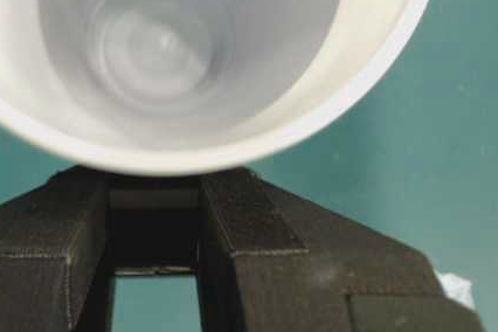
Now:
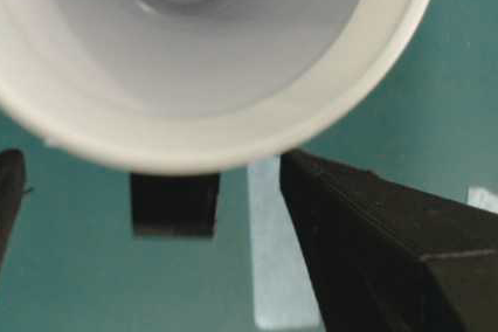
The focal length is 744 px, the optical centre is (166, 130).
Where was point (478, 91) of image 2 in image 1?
[418, 184]
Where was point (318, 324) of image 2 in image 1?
out of view
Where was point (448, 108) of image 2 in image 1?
[395, 197]
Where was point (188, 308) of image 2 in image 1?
out of view
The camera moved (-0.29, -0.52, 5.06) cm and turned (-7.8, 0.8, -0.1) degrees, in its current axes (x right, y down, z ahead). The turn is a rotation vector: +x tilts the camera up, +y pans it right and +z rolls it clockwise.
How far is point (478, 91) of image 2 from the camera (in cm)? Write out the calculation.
Match in image 1: (418, 184)
Lens distortion: small
Without the rotation = (418, 184) rotated by (7.8, -0.8, 0.1) degrees = (406, 83)
Shift in x = 406 - 478 = -72 px
Pixels from centre = 406 - 166 = 240 px
Depth = (focal length · move right - pixels from centre · move ahead) / shift = (744 · (-0.29) - 240 · 5.06) / (-72) = (-215.76 - 1214.4) / (-72) = -1430.16 / (-72) = 19.9 cm
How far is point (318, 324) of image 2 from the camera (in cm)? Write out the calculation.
Match in image 1: out of view, so can't triangulate
Depth by eye ≈ 21.2 cm
